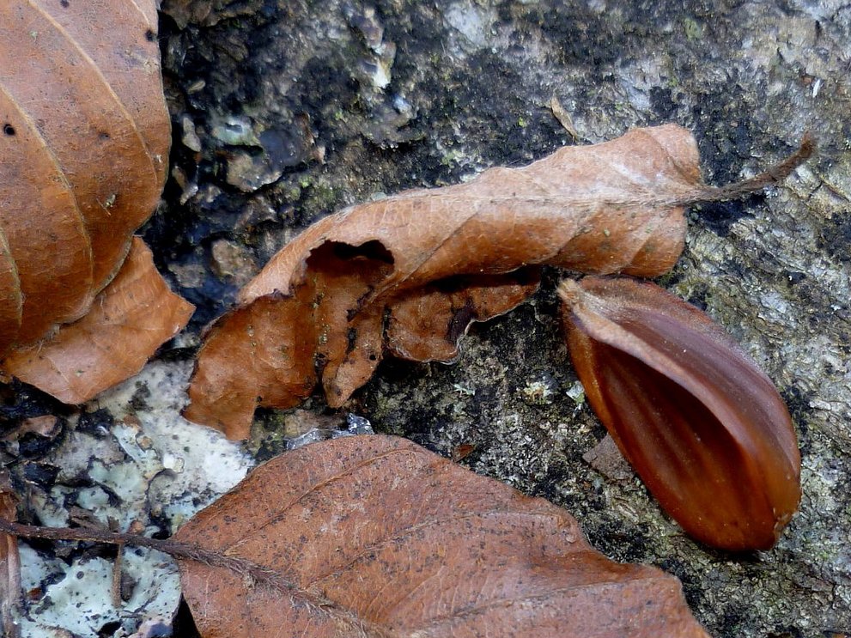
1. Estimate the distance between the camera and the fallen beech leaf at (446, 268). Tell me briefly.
Approximately 7.3 cm.
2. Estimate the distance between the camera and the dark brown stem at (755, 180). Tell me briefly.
Approximately 7.6 cm.
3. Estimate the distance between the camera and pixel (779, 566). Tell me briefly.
Approximately 7.5 cm.
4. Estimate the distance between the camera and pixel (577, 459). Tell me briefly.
Approximately 7.6 cm.
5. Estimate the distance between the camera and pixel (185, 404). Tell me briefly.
Approximately 7.6 cm.
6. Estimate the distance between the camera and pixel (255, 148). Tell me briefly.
Approximately 7.8 cm.
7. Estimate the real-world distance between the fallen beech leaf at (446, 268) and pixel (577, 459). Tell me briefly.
Close to 1.4 cm.
